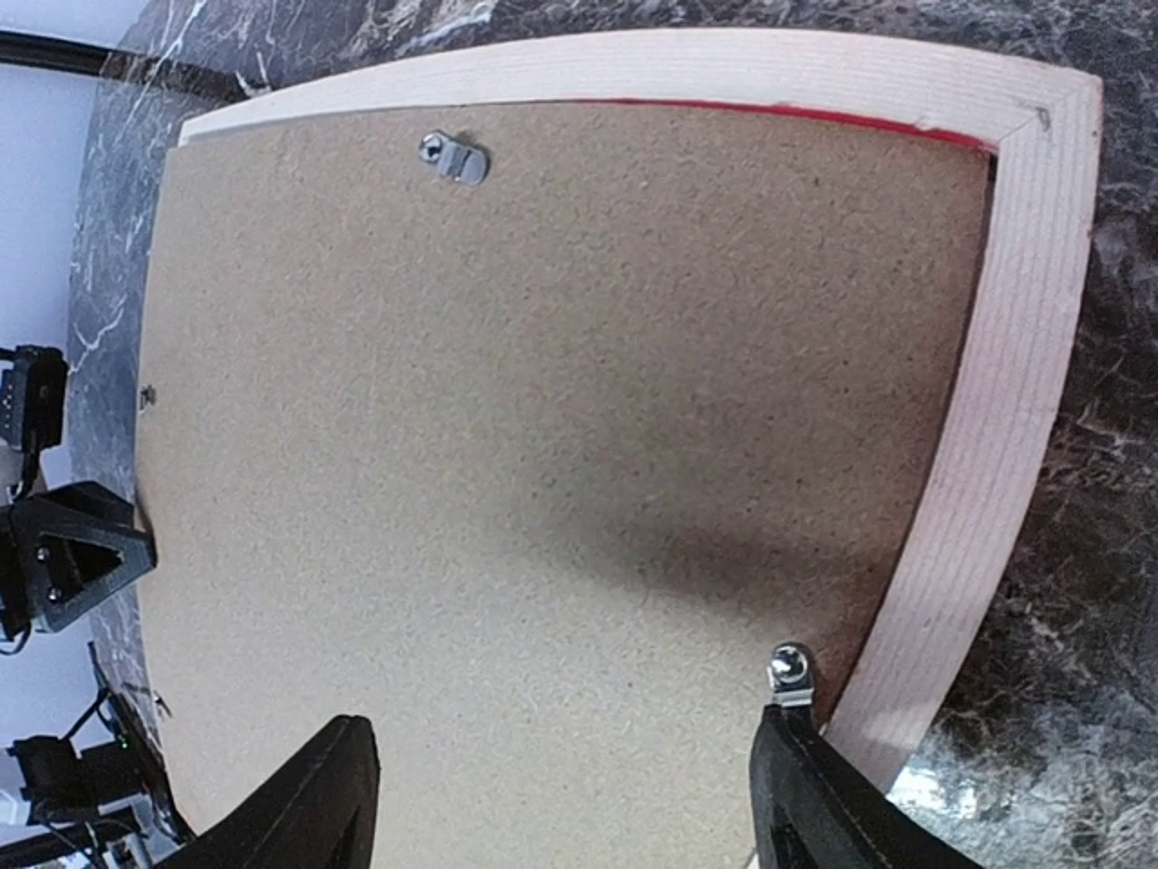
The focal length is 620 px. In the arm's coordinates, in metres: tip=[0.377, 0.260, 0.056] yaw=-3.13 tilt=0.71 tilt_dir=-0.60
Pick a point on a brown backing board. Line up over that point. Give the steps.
Brown backing board: at (509, 457)
Where the gripper would land: (641, 691)
Gap right in the image: about -0.031 m
Gap up in the image: about 0.045 m
Image right, in the arm's axes = (cos(yaw), sin(yaw)) = (cos(-3.13), sin(-3.13)) = (-1.000, -0.012)
Image up, in the arm's axes = (-sin(yaw), cos(yaw)) = (0.012, -1.000)
Move = gap right * image right + gap up * image up = -0.031 * (-1.000, -0.012) + 0.045 * (0.012, -1.000) = (0.032, -0.045) m
Target = tip + move = (0.377, 0.260) + (0.032, -0.045) = (0.409, 0.215) m
Distance to move = sqrt(0.032^2 + (-0.045)^2) = 0.055 m
Lined up already (within 0.02 m)? 0.055 >= 0.02, so no
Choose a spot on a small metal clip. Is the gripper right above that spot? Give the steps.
Small metal clip: at (464, 163)
Where the gripper would land: (641, 691)
Gap right in the image: about -0.043 m
Gap up in the image: about 0.112 m
Image right, in the arm's axes = (cos(yaw), sin(yaw)) = (cos(-3.13), sin(-3.13)) = (-1.000, -0.012)
Image up, in the arm's axes = (-sin(yaw), cos(yaw)) = (0.012, -1.000)
Move = gap right * image right + gap up * image up = -0.043 * (-1.000, -0.012) + 0.112 * (0.012, -1.000) = (0.044, -0.111) m
Target = tip + move = (0.377, 0.260) + (0.044, -0.111) = (0.421, 0.149) m
Distance to move = sqrt(0.044^2 + (-0.111)^2) = 0.119 m
Lined up (within 0.02 m)? 0.119 >= 0.02, so no
